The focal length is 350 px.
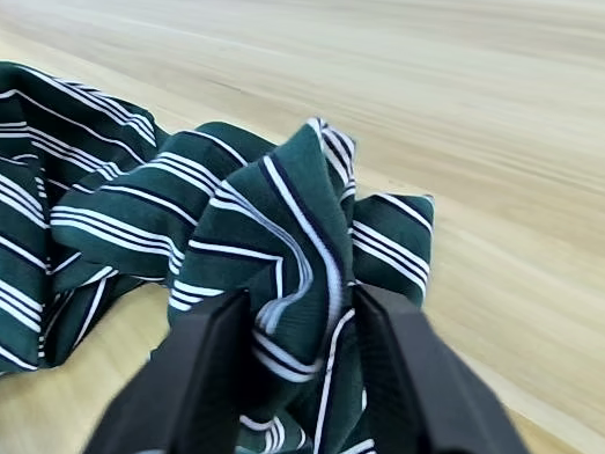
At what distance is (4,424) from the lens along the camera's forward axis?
0.501ft

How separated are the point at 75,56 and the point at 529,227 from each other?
447 millimetres

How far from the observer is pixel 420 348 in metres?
0.07

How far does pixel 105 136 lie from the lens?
0.20 meters

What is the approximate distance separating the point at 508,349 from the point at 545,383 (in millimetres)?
16

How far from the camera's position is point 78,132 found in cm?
19.6

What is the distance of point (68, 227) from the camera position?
0.15m

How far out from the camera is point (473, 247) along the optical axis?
0.524 ft

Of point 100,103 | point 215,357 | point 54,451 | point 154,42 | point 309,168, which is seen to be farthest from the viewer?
point 154,42

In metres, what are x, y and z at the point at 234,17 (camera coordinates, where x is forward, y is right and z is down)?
(0.369, -0.067, -0.207)

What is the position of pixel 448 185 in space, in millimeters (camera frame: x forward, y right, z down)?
(188, 78, -22)

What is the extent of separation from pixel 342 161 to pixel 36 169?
5.78 inches

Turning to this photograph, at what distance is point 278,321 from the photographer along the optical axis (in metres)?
0.09

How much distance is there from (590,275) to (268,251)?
0.13 m

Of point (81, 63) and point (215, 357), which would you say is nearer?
point (215, 357)

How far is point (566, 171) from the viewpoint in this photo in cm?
17.7

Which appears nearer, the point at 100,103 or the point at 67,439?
the point at 67,439

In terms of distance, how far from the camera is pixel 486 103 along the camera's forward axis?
0.731ft

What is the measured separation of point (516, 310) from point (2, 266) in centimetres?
21.6

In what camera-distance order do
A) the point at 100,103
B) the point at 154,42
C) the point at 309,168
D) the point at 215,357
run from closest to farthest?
the point at 215,357
the point at 309,168
the point at 100,103
the point at 154,42

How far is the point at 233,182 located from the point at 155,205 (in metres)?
0.06

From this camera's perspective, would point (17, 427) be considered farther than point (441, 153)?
No

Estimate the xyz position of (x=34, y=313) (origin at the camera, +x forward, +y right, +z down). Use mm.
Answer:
(154, -117, 38)
